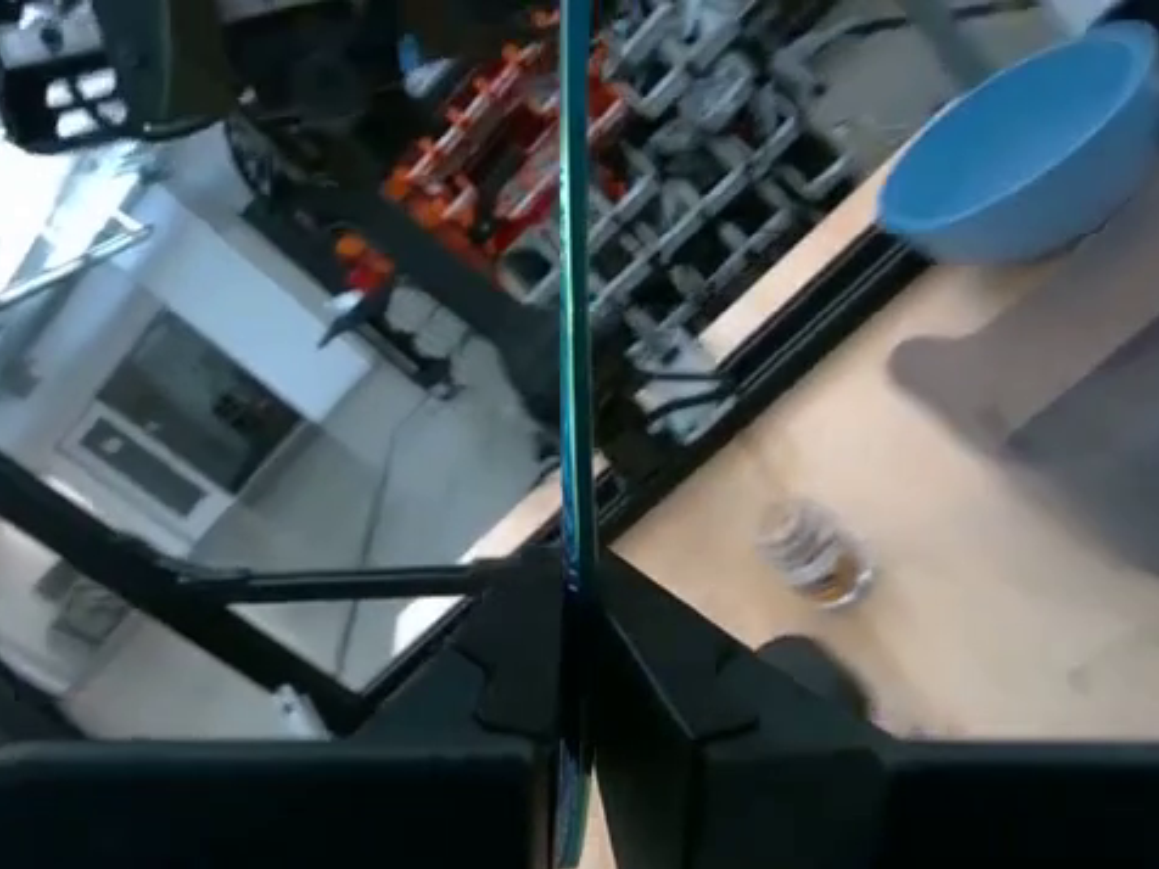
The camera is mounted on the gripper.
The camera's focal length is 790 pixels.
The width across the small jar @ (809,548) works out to 37 mm.
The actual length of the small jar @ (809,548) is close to 66 mm.
